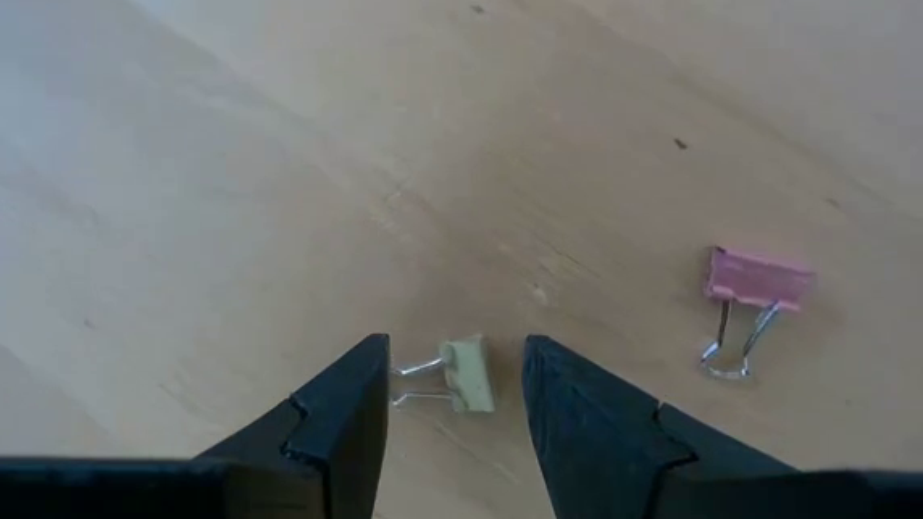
Quick one: gripper-relative move to the pink binder clip near (755, 281), all three components in centimetres? -> Looks like 5.4 cm right, 2.0 cm up and 0.7 cm back.
How far are you from the small cream binder clip near (465, 373)? Measure from the fingertips. Report lengths in centimetres. -> It measures 0.3 cm.
